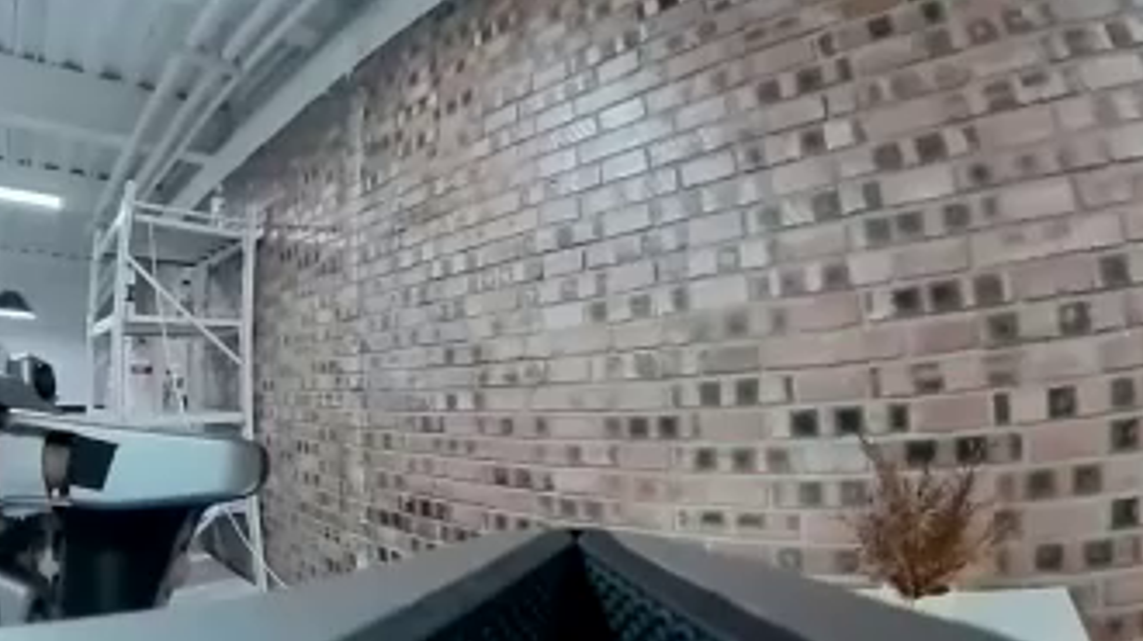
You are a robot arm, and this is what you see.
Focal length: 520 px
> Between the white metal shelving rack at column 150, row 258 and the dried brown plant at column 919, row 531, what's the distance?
2965 mm
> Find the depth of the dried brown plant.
536 mm
